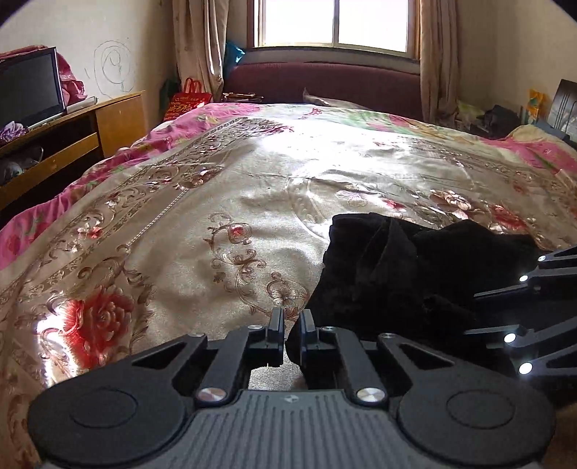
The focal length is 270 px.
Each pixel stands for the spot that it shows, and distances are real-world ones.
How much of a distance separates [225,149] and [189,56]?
6.364 ft

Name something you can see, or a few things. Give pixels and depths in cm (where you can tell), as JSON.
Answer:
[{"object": "pants", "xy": [397, 275], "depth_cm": 16.8}, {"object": "window", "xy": [332, 20]}, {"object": "TV", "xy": [28, 89]}, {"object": "maroon headboard", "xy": [325, 83], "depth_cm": 189.9}, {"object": "red bag", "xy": [187, 100], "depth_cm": 193.6}, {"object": "bed", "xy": [251, 202], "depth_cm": 34.8}]

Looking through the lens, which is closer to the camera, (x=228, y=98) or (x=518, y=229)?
(x=518, y=229)

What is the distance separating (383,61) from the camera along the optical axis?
6.066 ft

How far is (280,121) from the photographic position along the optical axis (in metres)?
0.79

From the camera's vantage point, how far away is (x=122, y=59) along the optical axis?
141.1cm

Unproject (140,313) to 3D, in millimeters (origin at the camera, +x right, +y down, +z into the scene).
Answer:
(-131, 68, 208)

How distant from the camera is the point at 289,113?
993 millimetres

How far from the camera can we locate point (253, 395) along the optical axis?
0.06 meters

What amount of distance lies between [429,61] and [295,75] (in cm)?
109.5

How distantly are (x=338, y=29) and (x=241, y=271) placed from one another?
247.0cm

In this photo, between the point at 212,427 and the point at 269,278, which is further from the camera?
the point at 269,278

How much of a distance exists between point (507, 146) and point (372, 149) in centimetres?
87.8

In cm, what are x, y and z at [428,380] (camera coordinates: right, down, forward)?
(3.8, 3.9, 5.9)

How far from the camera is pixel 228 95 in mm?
1818

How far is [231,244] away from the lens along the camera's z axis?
0.909 feet

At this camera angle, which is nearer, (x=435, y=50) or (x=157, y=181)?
(x=157, y=181)

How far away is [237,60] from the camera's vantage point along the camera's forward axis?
192.7 centimetres
